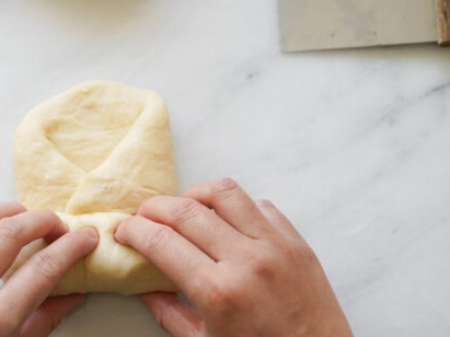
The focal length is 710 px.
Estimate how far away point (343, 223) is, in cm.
53.7
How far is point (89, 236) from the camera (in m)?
0.468
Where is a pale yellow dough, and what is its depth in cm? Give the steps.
Pixel: (97, 175)
Edge pixels: (89, 83), (108, 291)
Apparent size = √((108 - 89)² + (291 - 83)²) = 209 px
Actual size ≈ 14.5 cm
Distance from the camera = focal length · actual size / apparent size = 710 · 14.5 / 209 = 49.3 cm
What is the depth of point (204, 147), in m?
0.548
